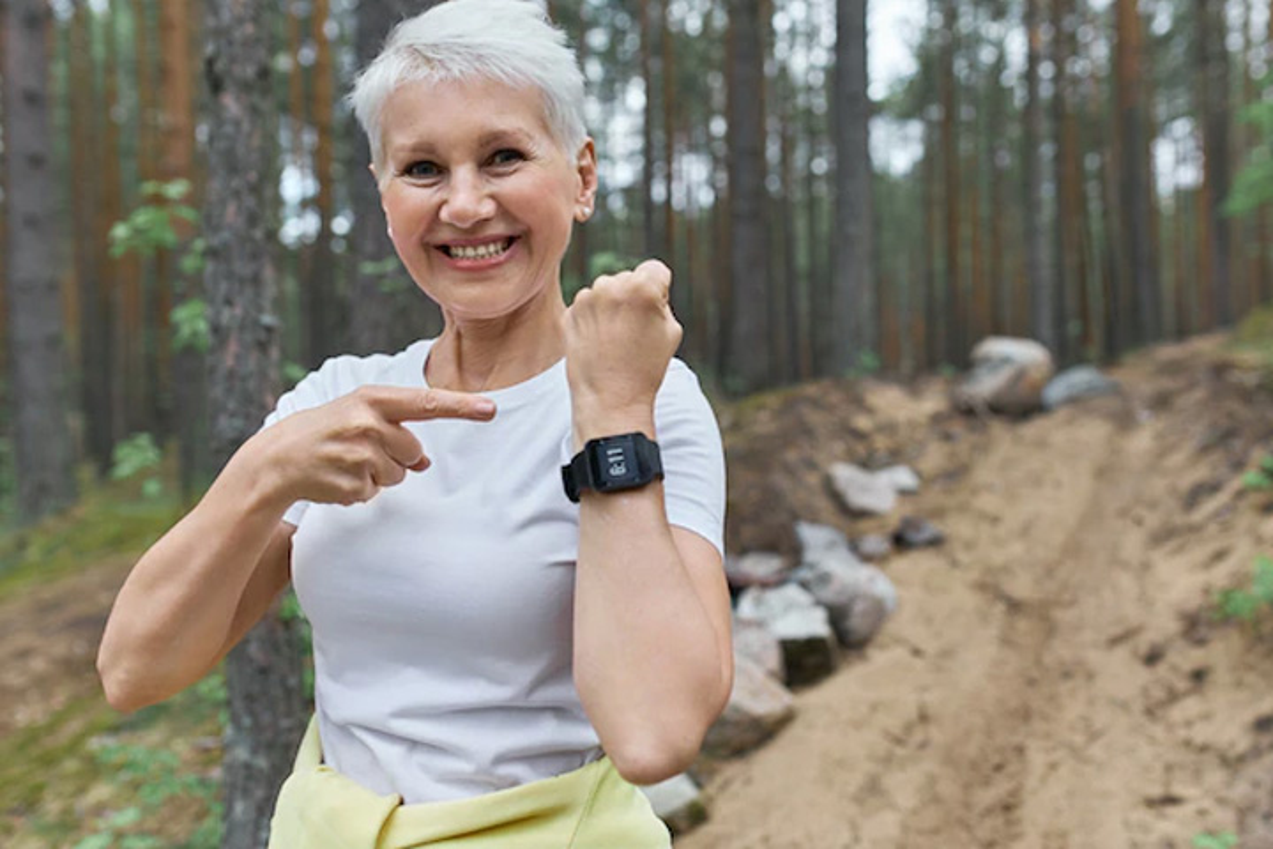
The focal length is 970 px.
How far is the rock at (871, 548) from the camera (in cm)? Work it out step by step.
Edges: (855, 547), (893, 547)
Actual span ≈ 28.2 cm
Span in pixels = 893 - 855 = 38 px
Distance from the camera = focal length * actual span / span in pixels = 970 * 28.2 / 38 = 719.8 cm
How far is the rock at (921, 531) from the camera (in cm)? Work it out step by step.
Edges: (891, 535), (944, 535)
Actual span ≈ 39.7 cm
Span in pixels = 944 - 891 = 53 px
Distance from the camera = focal length * actual span / span in pixels = 970 * 39.7 / 53 = 726.6 cm
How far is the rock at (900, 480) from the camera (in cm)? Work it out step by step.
Edges: (886, 466), (917, 491)
Actual span ≈ 33.5 cm
Span in pixels = sqrt((917 - 886)^2 + (491 - 466)^2) = 40 px
Distance from the camera = focal length * actual span / span in pixels = 970 * 33.5 / 40 = 812.4 cm
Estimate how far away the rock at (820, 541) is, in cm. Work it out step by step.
Edges: (797, 541), (849, 542)
Actual span ≈ 36.5 cm
Span in pixels = sqrt((849 - 797)^2 + (542 - 541)^2) = 52 px
Distance from the camera = focal length * actual span / span in pixels = 970 * 36.5 / 52 = 680.9 cm
